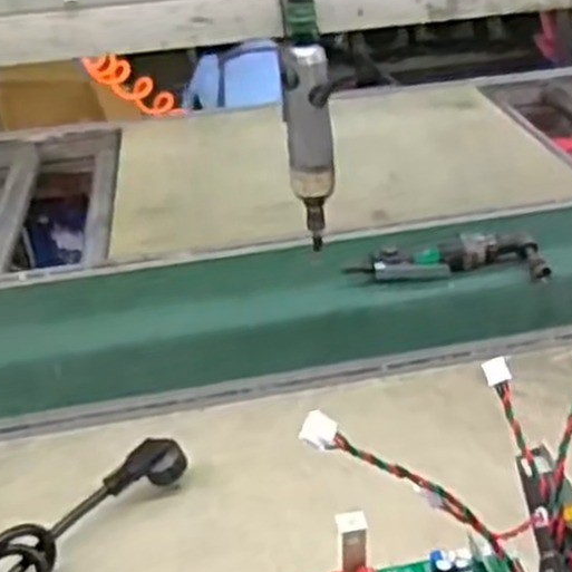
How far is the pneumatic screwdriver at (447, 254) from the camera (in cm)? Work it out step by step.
Opposite edges: (343, 269), (550, 267)
True span across the view ~ 25.5 cm
Span in the image = sqrt((550 - 343)**2 + (269 - 267)**2) = 207 px
Focal length ~ 890 px
Distance from the camera = focal length * true span / span in the image = 890 * 25.5 / 207 = 109.6 cm
